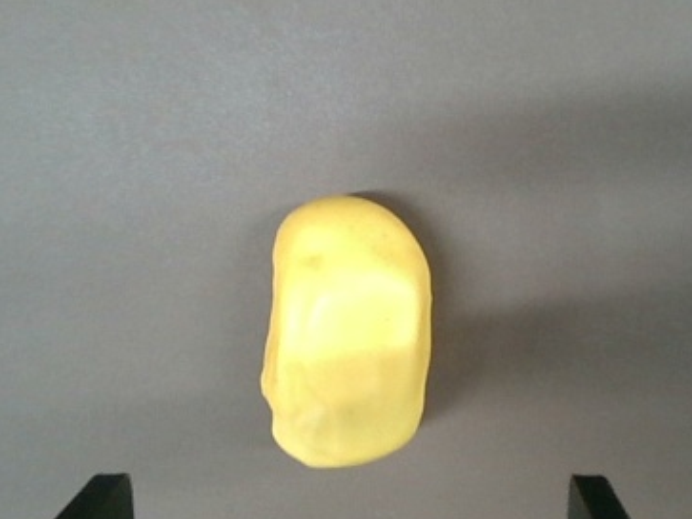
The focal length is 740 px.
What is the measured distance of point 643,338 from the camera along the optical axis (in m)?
0.261

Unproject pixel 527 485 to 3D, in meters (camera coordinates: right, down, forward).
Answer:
(0.069, 0.086, 0.278)

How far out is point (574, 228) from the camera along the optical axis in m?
0.258

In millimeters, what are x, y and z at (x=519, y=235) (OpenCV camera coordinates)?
(62, -9, 262)

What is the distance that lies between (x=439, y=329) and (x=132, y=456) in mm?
134

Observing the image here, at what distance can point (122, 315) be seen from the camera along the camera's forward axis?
11.47 inches

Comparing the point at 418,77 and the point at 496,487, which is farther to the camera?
the point at 496,487

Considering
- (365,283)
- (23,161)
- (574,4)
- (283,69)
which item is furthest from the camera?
(23,161)

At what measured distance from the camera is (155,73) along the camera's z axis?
27.2 centimetres

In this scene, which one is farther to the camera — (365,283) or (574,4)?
(574,4)

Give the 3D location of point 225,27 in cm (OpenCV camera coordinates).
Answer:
(-4.2, -8.3, 26.5)

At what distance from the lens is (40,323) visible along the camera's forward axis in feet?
0.976

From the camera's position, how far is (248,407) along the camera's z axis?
0.290m

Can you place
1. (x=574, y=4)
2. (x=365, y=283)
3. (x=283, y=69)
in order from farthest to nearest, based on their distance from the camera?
(x=283, y=69), (x=574, y=4), (x=365, y=283)

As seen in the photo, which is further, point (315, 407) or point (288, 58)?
point (288, 58)

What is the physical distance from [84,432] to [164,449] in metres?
0.033

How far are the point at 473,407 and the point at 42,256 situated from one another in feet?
0.572

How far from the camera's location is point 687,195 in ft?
0.819

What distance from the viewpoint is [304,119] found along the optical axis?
0.874 feet

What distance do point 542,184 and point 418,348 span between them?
0.251ft

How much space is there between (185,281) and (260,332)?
0.112 ft

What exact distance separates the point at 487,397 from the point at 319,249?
0.094 m

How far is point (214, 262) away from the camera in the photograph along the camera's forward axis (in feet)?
0.923
